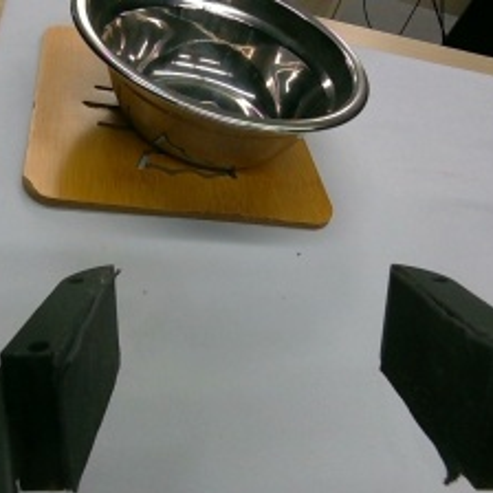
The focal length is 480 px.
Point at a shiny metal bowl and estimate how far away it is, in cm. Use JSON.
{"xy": [238, 78], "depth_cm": 26.1}
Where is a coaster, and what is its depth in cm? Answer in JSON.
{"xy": [95, 170], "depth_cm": 20.4}
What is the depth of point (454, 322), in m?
0.079
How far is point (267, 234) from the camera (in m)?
0.213
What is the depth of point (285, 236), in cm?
21.5
